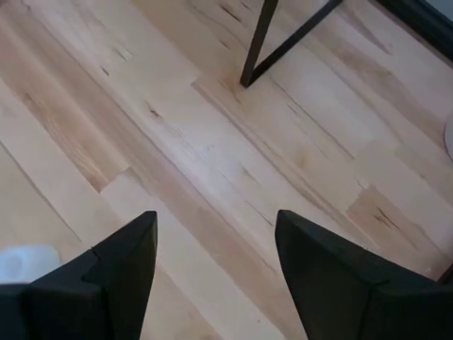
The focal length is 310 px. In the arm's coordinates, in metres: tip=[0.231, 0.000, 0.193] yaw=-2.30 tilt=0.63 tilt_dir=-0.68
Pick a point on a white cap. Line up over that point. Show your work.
White cap: at (25, 263)
Spot straight below the gripper: (208, 246)
Error right in the image ≈ -0.151 m
Error up in the image ≈ -0.016 m
Image right, in the arm's axes = (cos(yaw), sin(yaw)) = (cos(-2.30), sin(-2.30)) = (-0.666, -0.746)
Image up, in the arm's axes = (-sin(yaw), cos(yaw)) = (0.746, -0.666)
Move = error right * image right + error up * image up = -0.151 * (-0.666, -0.746) + (-0.016) * (0.746, -0.666) = (0.089, 0.123) m
New position = tip + move = (0.231, 0.000) + (0.089, 0.123) = (0.320, 0.123) m
Distance to move = sqrt(0.089^2 + 0.123^2) = 0.152 m
Lined up already (within 0.02 m)? 0.152 >= 0.02, so no
